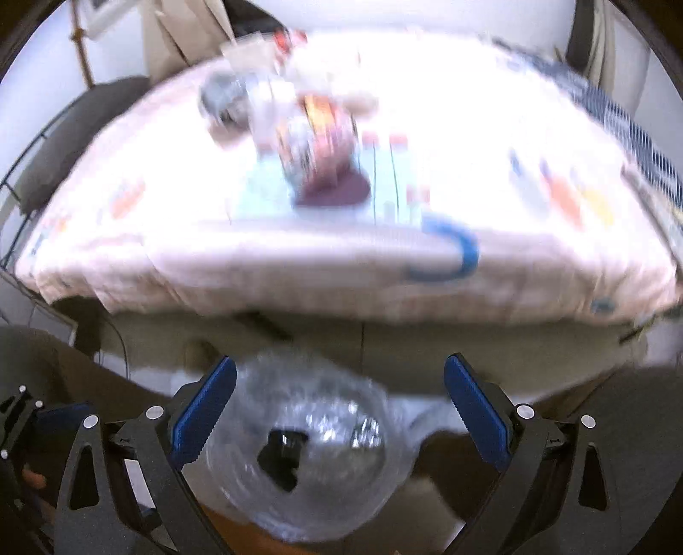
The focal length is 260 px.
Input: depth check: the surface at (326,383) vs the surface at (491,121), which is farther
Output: surface at (326,383)
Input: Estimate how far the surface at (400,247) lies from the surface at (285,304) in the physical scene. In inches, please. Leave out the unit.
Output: 4
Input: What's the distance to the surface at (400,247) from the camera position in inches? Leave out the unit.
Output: 5
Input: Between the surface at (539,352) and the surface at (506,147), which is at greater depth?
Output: surface at (539,352)
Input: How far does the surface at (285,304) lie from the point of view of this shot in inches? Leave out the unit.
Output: 7
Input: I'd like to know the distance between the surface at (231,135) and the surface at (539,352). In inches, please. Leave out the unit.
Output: 25
